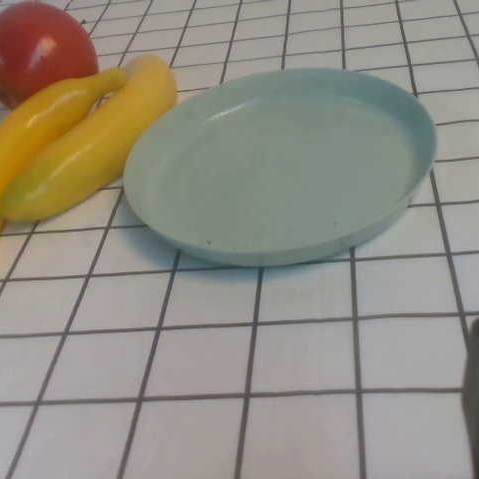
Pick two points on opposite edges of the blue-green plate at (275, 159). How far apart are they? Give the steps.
Actual size ≈ 18.3 cm
Edges: (125, 190), (436, 145)
Apparent size = √((436 − 125)² + (190 − 145)²) = 314 px
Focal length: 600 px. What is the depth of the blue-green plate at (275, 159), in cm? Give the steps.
Depth = focal length × actual size ÷ apparent size = 600 × 18.3 ÷ 314 = 35.0 cm
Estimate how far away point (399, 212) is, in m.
0.321
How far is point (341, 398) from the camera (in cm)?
25.5
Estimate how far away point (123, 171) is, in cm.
39.2
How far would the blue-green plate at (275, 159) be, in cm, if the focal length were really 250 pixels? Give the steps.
Depth = focal length × actual size ÷ apparent size = 250 × 18.3 ÷ 314 = 14.6 cm
